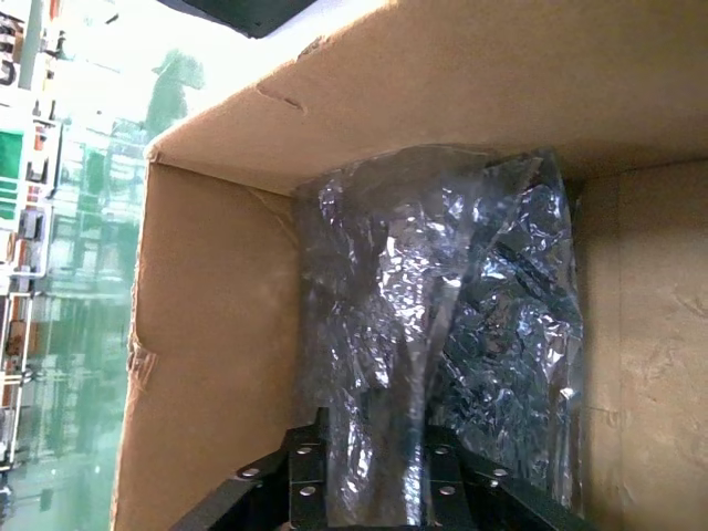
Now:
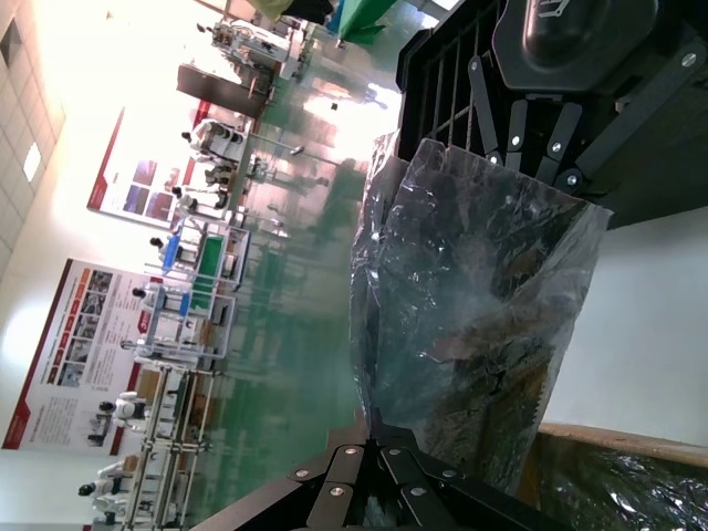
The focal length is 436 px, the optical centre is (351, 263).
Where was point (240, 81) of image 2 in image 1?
out of view
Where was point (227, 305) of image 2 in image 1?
[41, 215]
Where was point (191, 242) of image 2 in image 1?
out of view
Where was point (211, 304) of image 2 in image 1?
[18, 214]
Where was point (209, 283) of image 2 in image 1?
[11, 188]
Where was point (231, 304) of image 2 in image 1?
[47, 214]
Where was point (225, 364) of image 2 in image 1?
[47, 284]
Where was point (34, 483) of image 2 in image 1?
out of view
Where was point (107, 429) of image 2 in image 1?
out of view
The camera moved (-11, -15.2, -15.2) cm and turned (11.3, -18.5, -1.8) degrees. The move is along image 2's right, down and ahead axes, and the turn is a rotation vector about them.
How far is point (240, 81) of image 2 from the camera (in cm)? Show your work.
In image 1: out of view, so can't triangulate
Depth ≈ 657.3 cm
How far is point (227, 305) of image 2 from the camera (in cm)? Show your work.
In image 1: (41, 215)
Lens distortion: small
Without the rotation = (41, 215) rotated by (-11.3, 18.5, 1.8) degrees = (219, 296)
Disparity in y = 296 - 305 = -9 px, too small to triangulate
Depth ≈ 634.5 cm
